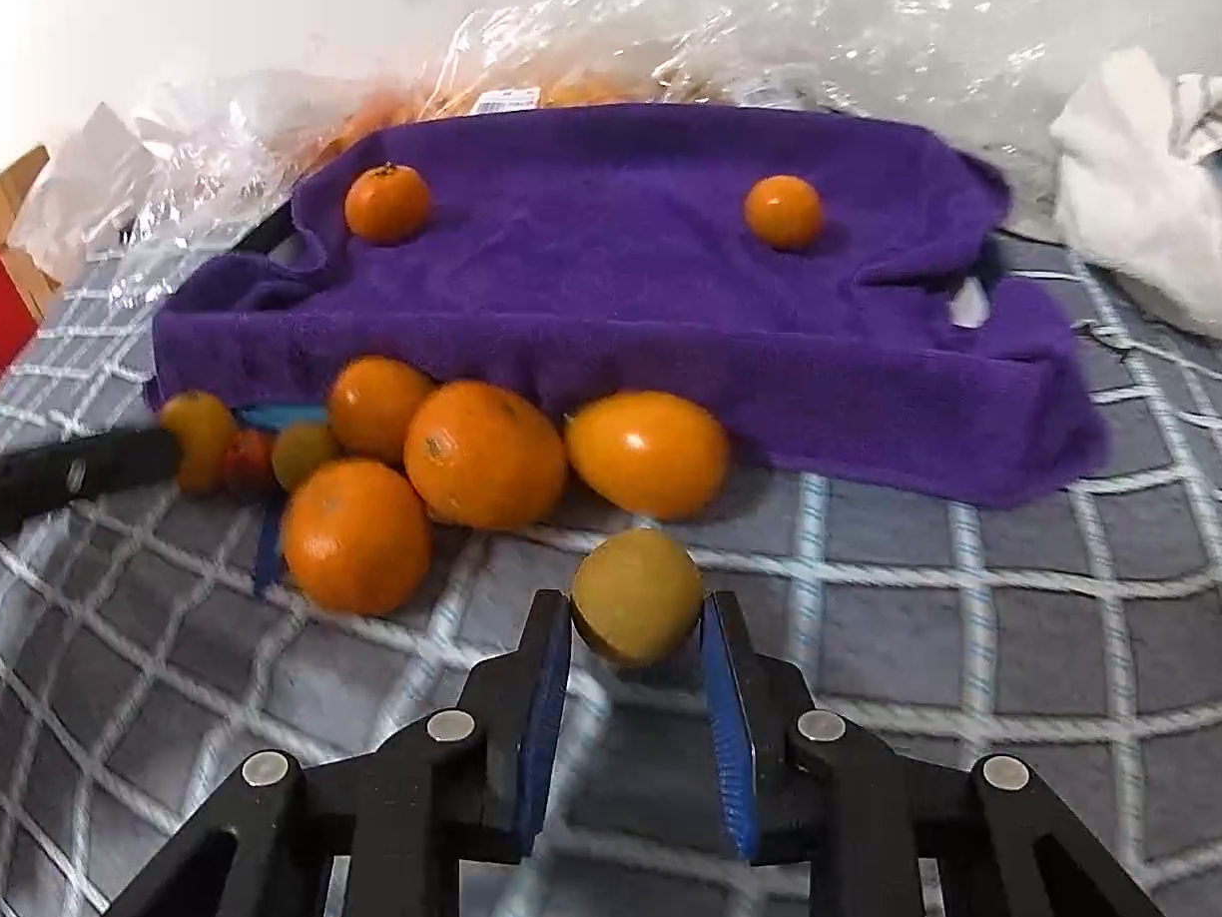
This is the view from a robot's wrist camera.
Operator: If you reflected this image in a mirror held along its side edge, would the reflection show the small orange @ [353, 532] to the right or left of the yellowish fruit @ [636, 591]?
Robot: right
Operator: For a narrow frame that holds only half the photo, right or left, which half should go in so the small orange @ [353, 532] is excluded?
Robot: right
